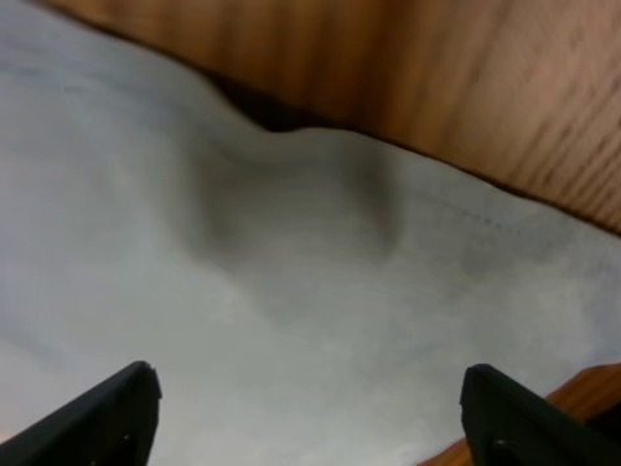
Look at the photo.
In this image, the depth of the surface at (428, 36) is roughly 85mm.
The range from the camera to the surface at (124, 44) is 91mm.
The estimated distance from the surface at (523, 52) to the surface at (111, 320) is 155mm.
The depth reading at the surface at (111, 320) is 157mm.
